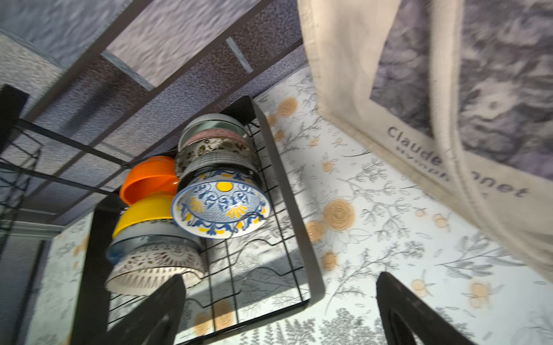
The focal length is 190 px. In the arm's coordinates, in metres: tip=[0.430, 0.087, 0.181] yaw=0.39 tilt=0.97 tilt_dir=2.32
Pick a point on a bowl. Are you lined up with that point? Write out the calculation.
Bowl: pixel (152, 176)
Going straight down, the gripper lands at: (343, 274)
Offset right in the image ≈ -0.248 m
Offset up in the image ≈ 0.123 m
Image right, in the arm's axes = (cos(yaw), sin(yaw)) = (cos(0.39), sin(0.39)) = (0.925, 0.380)
Image up, in the arm's axes = (-sin(yaw), cos(yaw)) = (-0.380, 0.925)
Move = offset right × image right + offset up × image up = -0.248 × (0.925, 0.380) + 0.123 × (-0.380, 0.925) = (-0.276, 0.020) m
Target = tip + move = (0.430, 0.087) + (-0.276, 0.020) = (0.154, 0.107) m
Length of the move = √((-0.276)² + 0.020²) = 0.277 m
Lined up (within 0.02 m)? 0.277 ≥ 0.02, so no
